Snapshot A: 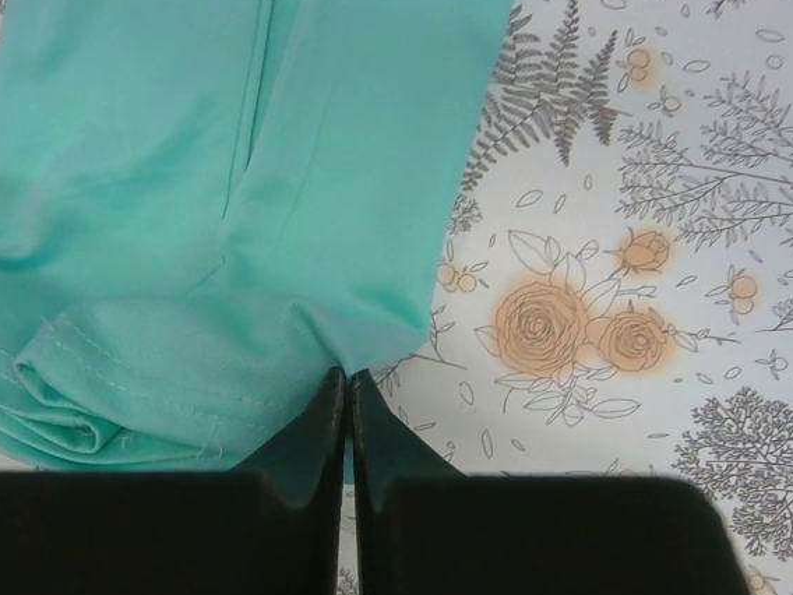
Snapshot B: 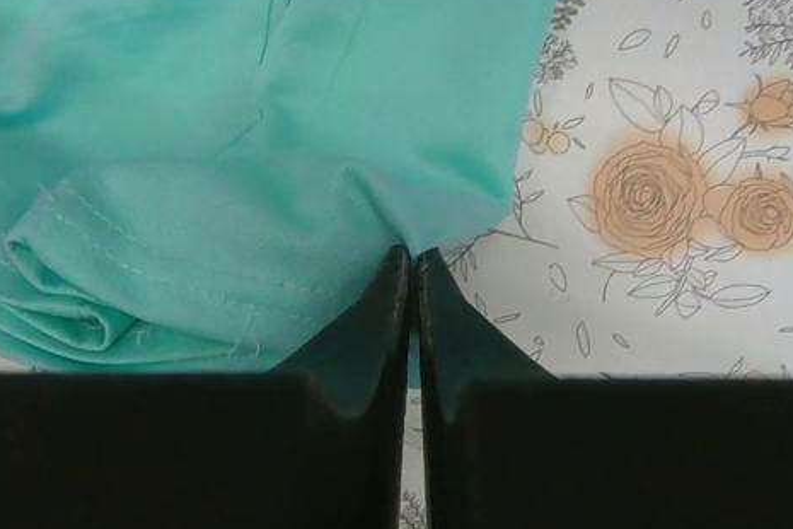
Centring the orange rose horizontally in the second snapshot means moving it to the left.
